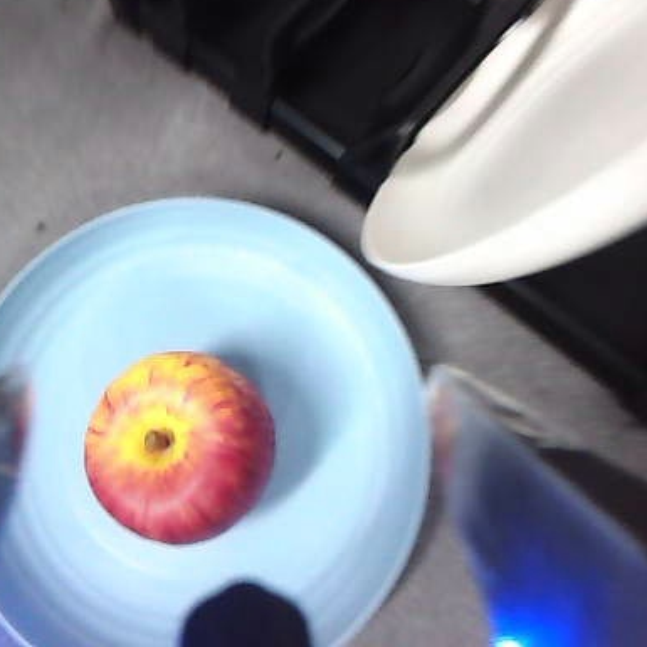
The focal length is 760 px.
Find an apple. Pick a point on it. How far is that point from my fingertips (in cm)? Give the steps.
Where the fingertips would meet: pixel (232, 387), depth ~ 13.4 cm
Apple: pixel (178, 447), depth ~ 26.4 cm
Ahead = object depth - fingertip depth = 26.4 - 13.4 = 13.0 cm
Right of the fingertips ~ -1.9 cm
Down from the fingertips ~ 4.6 cm
Straight-line distance = sqrt(ahead**2 + right**2 + down**2) = sqrt(13.0**2 + (-1.9)**2 + 4.6**2) = 13.9 cm
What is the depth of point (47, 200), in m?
0.371
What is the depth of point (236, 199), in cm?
36.0
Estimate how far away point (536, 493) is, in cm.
9.3
